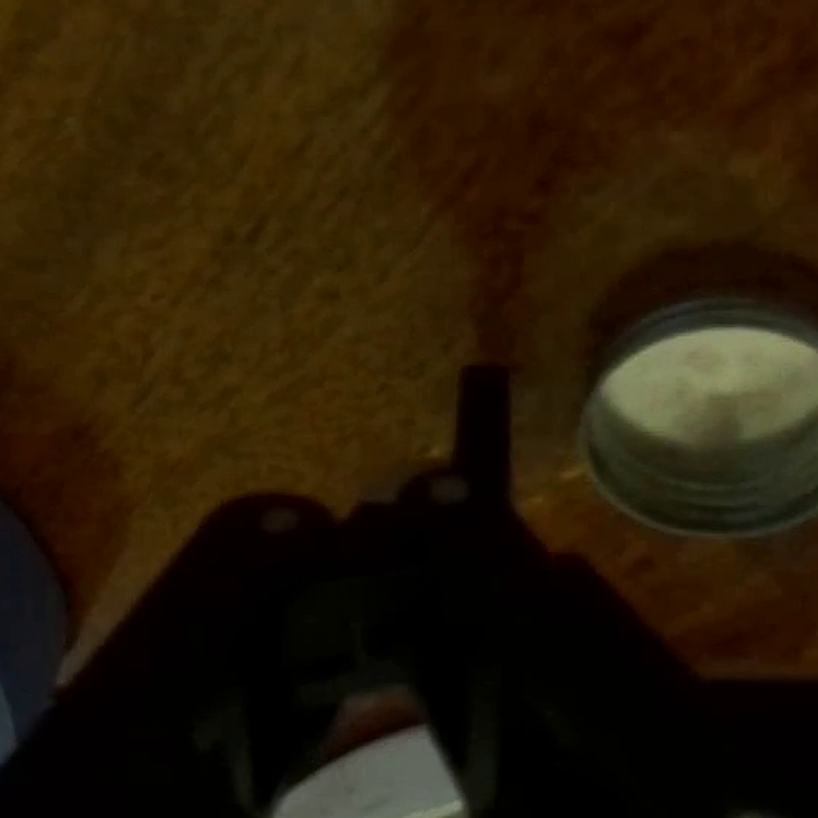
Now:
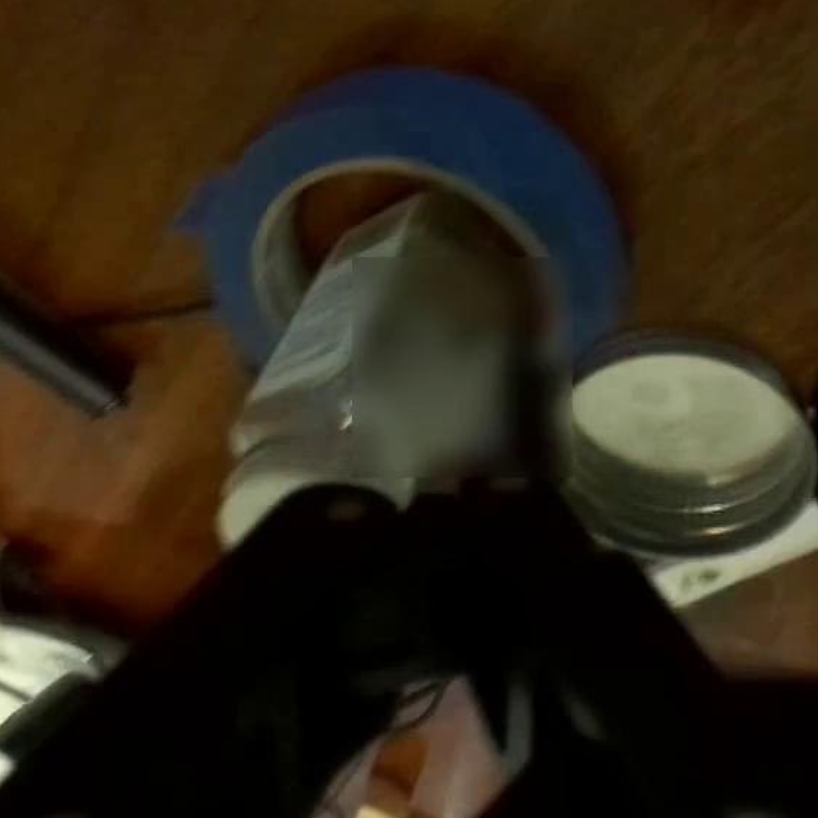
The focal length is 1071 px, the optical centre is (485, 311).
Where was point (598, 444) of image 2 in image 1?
moved
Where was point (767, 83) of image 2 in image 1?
[185, 416]
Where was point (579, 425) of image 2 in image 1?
moved
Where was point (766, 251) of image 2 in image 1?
hidden
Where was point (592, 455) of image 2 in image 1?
moved
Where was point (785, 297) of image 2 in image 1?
hidden
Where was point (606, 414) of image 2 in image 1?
moved
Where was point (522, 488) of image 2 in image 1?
on the gripper
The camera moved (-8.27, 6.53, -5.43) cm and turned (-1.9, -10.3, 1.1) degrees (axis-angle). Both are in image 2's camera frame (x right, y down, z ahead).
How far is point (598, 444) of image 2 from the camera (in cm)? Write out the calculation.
In image 1: it moved, so can't triangulate
Depth ~ 17.4 cm
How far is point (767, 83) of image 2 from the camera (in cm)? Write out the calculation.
In image 1: (185, 416)
Lens distortion: small
Without the rotation = (185, 416) rotated by (1.9, 10.3, -1.1) degrees = (387, 381)
Shift in x = 387 - 767 = -380 px
Pixels from centre = 387 - 485 = -98 px
Depth = (focal length * move right - pixels from centre * move ahead) / shift = (1071 * (-8.27) - (-98) * (-5.43)) / (-380) = (-8857.17 - 532.14) / (-380) = -9389.31 / (-380) = 24.7 cm
